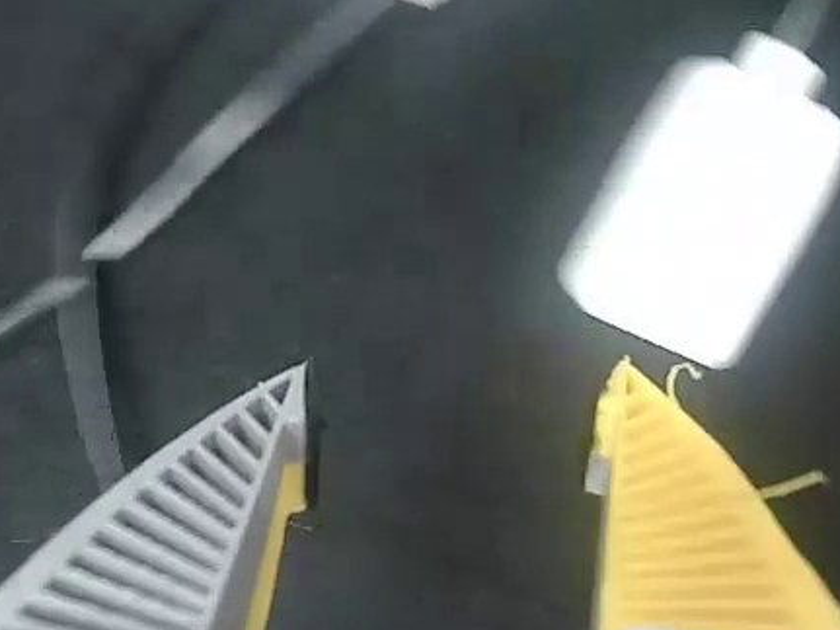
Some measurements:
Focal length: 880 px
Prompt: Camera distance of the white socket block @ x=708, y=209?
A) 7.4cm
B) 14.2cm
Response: B

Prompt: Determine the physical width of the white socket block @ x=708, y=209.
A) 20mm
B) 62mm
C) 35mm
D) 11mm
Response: C

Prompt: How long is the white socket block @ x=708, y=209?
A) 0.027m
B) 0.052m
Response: B

